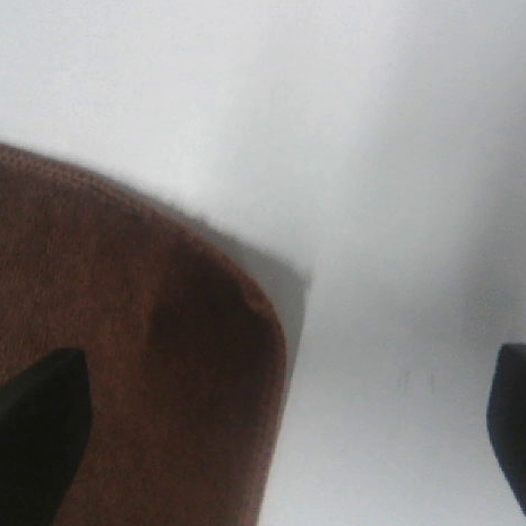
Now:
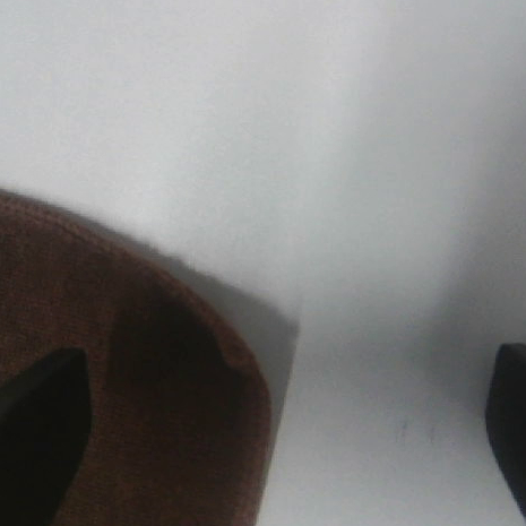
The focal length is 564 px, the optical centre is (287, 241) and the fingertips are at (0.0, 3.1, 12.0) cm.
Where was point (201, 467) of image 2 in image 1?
[222, 411]
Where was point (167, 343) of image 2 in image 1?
[194, 294]
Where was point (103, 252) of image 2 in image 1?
[134, 212]
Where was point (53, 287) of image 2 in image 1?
[88, 245]
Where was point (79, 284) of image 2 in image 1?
[112, 242]
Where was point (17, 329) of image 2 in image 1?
[54, 284]
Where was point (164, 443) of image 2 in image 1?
[188, 389]
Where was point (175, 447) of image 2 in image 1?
[199, 392]
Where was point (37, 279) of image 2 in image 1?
[73, 238]
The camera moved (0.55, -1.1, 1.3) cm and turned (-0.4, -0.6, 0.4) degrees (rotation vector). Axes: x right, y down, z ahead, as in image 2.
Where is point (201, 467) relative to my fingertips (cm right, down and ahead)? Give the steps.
In image 1: (222, 411)
Lens distortion: small
With the camera's turn undone = (222, 411) rotated by (0.4, 0.6, -0.4) degrees = (229, 407)
Parallax in y = 407 - 467 = -60 px
Pixels from centre = 407 - 241 = 166 px
Depth = (focal length * move down - pixels from centre * move ahead) / parallax = (564 * (-1.1) - 166 * 1.3) / (-60) = (-620.4 - 215.8) / (-60) = -836.2 / (-60) = 13.9 cm
Right of the camera = (x - centre x) * depth / focal length = (201 - 287) * 13.9 / 564 = -2.1 cm
Down from the camera = (y - centre y) * depth / focal length = (467 - 241) * 13.9 / 564 = 5.6 cm
From the fingertips = (right, down, depth) - fingertips = (-2.1, 5.6, 13.9) - (0.0, 3.1, 12.0) = (-2.1, 2.5, 1.9) cm
Is that point where the fingertips would close? no
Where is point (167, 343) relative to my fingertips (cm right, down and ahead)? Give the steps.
In image 1: (194, 294)
Lens distortion: small
With the camera's turn undone = (194, 294) rotated by (0.4, 0.6, -0.4) degrees = (200, 291)
Parallax in y = 291 - 343 = -52 px
Pixels from centre = 291 - 241 = 50 px
Depth = (focal length * move down - pixels from centre * move ahead) / parallax = (564 * (-1.1) - 50 * 1.3) / (-52) = (-620.4 - 65) / (-52) = -685.4 / (-52) = 13.2 cm
Right of the camera = (x - centre x) * depth / focal length = (167 - 287) * 13.2 / 564 = -2.8 cm
Down from the camera = (y - centre y) * depth / focal length = (343 - 241) * 13.2 / 564 = 2.4 cm
From the fingertips = (right, down, depth) - fingertips = (-2.8, 2.4, 13.2) - (0.0, 3.1, 12.0) = (-2.8, -0.7, 1.2) cm
Is that point where the fingertips would close? maybe
